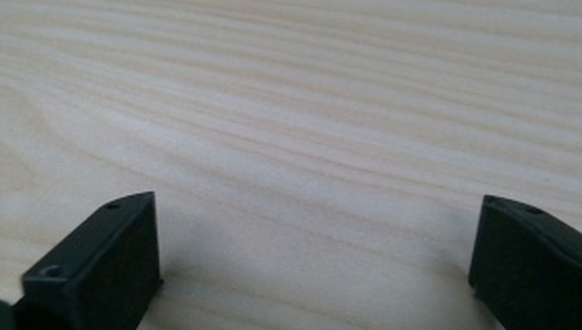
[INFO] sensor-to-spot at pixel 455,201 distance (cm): 11.4
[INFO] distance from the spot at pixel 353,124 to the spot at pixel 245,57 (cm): 4.4
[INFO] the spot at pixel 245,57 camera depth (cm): 14.1
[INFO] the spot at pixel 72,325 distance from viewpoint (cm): 5.6
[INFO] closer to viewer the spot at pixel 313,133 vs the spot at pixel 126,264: spot at pixel 126,264
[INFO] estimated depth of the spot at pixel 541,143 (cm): 12.6
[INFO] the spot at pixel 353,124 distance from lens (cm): 12.7
